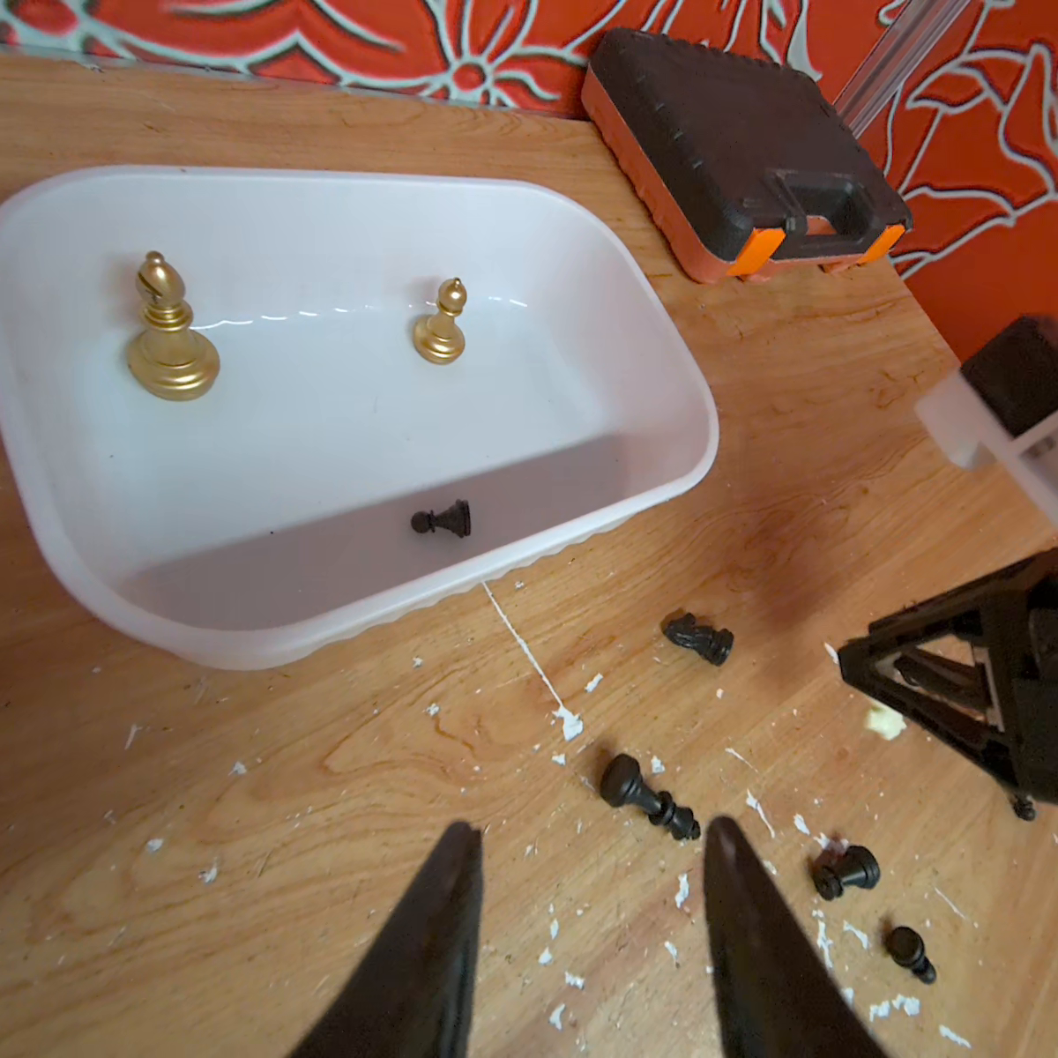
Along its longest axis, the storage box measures 249 mm.
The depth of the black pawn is 253 mm.
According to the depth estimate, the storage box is 283 mm from the camera.
